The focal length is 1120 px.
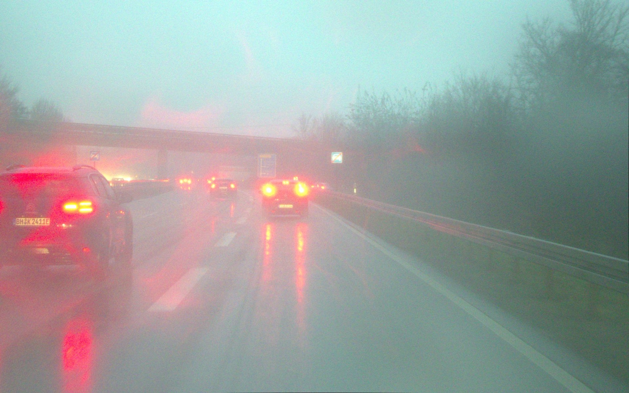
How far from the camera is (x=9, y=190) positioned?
14372 millimetres

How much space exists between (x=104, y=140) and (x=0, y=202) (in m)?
50.0

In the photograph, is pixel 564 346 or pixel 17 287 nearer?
pixel 564 346

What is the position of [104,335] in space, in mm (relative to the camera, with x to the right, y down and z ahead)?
(-2681, 1844, 14519)

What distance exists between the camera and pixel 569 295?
13.8 m

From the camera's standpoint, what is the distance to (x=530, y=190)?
166 ft

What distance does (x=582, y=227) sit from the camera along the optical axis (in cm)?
3793

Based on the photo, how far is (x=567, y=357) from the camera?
31.3ft

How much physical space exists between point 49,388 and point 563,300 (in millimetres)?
6578

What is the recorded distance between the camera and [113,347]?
14551 millimetres

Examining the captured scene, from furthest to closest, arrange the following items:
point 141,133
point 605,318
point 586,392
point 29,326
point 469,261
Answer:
point 141,133
point 469,261
point 29,326
point 605,318
point 586,392

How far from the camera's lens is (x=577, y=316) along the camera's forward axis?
12163 millimetres

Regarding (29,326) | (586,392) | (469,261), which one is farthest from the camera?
(469,261)

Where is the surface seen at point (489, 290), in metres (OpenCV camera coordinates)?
(2.35, 1.29, 14.89)

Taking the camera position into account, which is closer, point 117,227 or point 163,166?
point 117,227

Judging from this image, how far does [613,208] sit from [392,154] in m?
27.3

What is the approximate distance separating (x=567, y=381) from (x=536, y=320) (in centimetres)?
372

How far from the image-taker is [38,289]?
14412 millimetres

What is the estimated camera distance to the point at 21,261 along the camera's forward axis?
47.3 feet

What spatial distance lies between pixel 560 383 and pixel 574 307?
4.70 metres

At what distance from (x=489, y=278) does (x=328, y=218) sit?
47.5 metres

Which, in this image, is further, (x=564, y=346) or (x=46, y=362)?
(x=46, y=362)

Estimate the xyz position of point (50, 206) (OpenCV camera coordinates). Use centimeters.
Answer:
(-337, 18, 1446)
